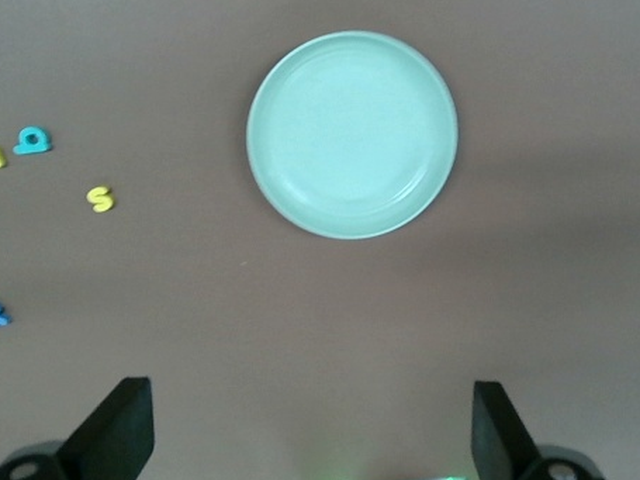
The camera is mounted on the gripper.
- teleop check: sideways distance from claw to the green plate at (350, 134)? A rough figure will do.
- 0.01m to the right
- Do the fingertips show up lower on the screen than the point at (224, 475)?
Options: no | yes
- no
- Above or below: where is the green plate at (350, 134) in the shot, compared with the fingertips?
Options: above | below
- above
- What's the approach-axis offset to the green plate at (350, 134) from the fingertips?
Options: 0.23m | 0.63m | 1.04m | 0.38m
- 0.38m
